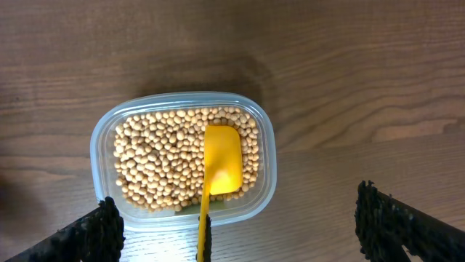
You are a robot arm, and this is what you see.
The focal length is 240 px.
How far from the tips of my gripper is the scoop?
about 118 mm
